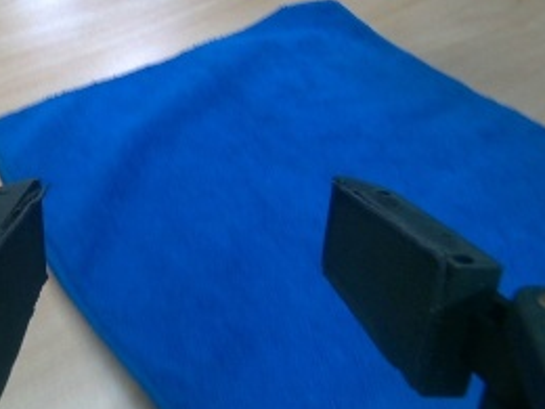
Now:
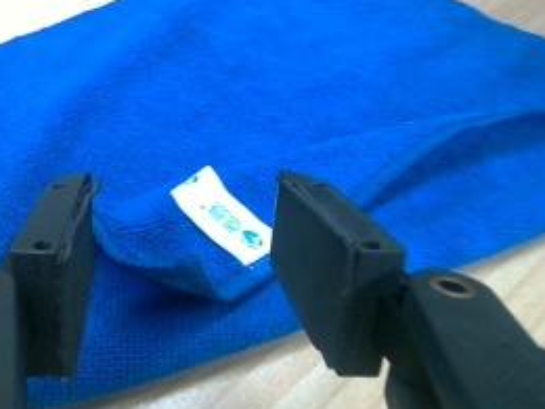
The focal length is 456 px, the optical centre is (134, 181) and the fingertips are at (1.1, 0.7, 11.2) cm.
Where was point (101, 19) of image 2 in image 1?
[160, 73]
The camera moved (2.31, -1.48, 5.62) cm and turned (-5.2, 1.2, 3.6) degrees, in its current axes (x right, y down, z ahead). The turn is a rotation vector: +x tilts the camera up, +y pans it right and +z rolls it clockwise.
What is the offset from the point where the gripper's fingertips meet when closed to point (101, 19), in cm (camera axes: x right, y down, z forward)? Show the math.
In image 1: (160, 73)
Lens distortion: small
Corrected for the turn = (160, 73) rotated by (5.2, -1.2, -3.6) degrees = (143, 27)
Disparity in x = 143 - 101 = 42 px
Pixels from centre = 143 - 134 = 9 px
Depth = (focal length · move right - pixels from centre · move ahead) / disparity = (456 · 2.31 - 9 · 5.62) / 42 = (1053.36 - 50.58) / 42 = 1002.78 / 42 = 23.9 cm
Right of the camera = (x - centre x) · depth / focal length = (101 - 134) · 23.9 / 456 = -1.7 cm
Down from the camera = (y - centre y) · depth / focal length = (19 - 181) · 23.9 / 456 = -8.5 cm
Offset = (right, down, depth) - fingertips = (-1.7, -8.5, 23.9) - (1.1, 0.7, 11.2) = (-2.8, -9.2, 12.7) cm
If I closed now, would that point be between the fingertips? no
